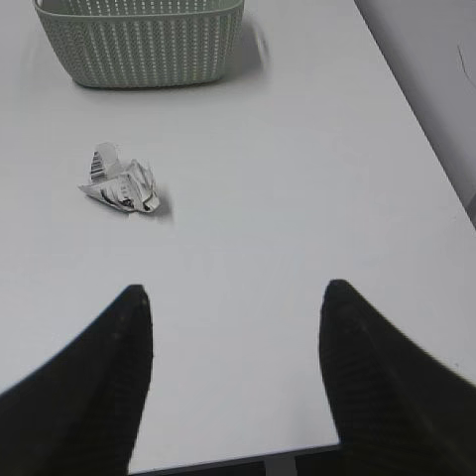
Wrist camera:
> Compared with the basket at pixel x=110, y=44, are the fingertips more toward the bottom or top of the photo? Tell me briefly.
The fingertips are nearer the bottom of the photo than the basket at pixel x=110, y=44.
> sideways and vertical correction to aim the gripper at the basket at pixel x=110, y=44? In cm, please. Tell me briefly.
The offset is 11.7 cm left and 3.2 cm up.
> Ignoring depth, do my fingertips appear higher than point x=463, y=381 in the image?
Yes.
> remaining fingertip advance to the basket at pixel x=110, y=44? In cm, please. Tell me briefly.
40.8 cm.
